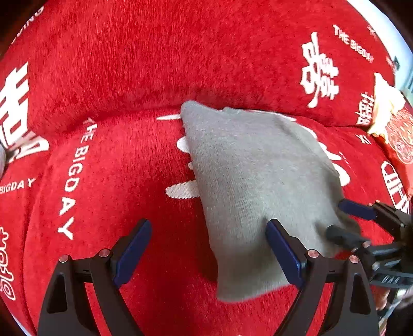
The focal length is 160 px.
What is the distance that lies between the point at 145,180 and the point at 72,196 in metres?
0.134

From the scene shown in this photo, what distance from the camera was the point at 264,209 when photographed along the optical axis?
0.139m

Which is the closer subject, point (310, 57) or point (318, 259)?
point (318, 259)

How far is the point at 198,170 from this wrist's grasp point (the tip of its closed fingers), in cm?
7.1

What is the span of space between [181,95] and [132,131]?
0.115 m

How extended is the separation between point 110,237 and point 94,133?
23.9cm

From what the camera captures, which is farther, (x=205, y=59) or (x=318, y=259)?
(x=205, y=59)

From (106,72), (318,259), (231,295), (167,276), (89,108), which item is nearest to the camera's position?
(318,259)

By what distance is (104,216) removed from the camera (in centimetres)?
17.1

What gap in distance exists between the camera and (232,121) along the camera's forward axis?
24.7 cm

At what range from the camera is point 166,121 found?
11.52 inches

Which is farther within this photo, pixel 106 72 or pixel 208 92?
pixel 208 92

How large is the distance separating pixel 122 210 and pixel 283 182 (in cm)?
19.9

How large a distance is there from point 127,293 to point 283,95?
439 millimetres

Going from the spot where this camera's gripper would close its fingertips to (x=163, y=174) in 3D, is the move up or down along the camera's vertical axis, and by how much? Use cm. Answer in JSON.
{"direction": "up", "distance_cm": 3.7}

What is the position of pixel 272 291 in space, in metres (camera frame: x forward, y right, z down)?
(0.127, 0.069, 0.124)

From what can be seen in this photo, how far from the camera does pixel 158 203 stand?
0.189 m

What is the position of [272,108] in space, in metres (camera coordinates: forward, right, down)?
(0.322, 0.150, -0.156)

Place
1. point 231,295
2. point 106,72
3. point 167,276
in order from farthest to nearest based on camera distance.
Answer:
point 106,72 > point 167,276 > point 231,295

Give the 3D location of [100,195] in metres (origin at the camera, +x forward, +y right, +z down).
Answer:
(0.190, -0.153, 0.027)

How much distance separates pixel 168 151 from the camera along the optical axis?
0.809ft

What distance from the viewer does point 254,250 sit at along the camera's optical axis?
0.386 ft

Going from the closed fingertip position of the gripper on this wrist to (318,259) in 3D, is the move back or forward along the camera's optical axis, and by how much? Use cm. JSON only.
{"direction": "back", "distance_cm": 6.8}

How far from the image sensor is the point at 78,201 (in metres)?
0.180

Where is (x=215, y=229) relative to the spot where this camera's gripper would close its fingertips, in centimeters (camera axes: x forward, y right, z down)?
(1.1, 0.7, 1.5)

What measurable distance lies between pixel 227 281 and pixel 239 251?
0.030 m

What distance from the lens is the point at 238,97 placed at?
28.8 cm
